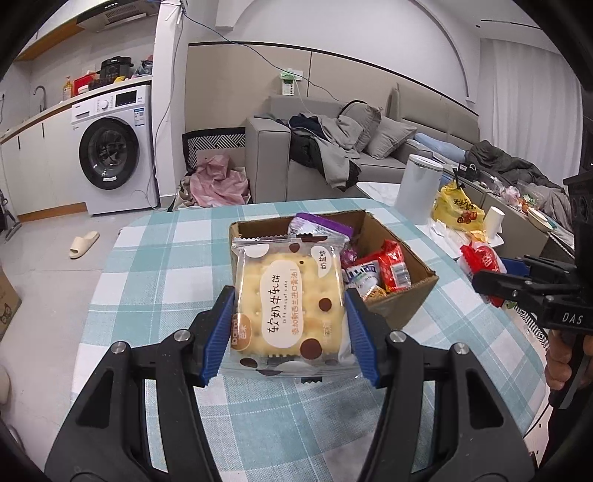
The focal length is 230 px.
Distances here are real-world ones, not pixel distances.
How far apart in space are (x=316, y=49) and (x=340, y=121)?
0.997 metres

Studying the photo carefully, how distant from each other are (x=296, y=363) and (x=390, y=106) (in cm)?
312.0

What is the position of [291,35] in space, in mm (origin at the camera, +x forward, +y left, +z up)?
(1671, -16, 1985)

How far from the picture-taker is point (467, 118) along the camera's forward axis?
8.465 feet

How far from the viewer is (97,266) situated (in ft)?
3.281

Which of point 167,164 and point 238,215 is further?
point 167,164

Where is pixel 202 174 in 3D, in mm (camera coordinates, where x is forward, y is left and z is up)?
(1849, 765, 501)

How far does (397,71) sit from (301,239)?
10.236ft

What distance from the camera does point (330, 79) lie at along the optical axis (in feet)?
6.672

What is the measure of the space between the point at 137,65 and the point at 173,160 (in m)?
1.161

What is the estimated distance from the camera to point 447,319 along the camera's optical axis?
33.2 centimetres

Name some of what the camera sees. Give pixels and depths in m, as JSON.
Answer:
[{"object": "checked tablecloth", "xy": [155, 259], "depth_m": 0.417}, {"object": "cardboard box", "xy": [404, 296], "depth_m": 0.239}, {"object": "yellow cracker packet", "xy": [288, 304], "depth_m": 0.107}]

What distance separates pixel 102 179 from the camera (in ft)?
4.004

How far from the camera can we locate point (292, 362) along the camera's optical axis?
0.301 ft

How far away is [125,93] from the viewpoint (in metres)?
1.006

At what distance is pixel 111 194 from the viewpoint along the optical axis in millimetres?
1346

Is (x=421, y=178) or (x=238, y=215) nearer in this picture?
(x=238, y=215)

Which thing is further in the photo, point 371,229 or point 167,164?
point 167,164
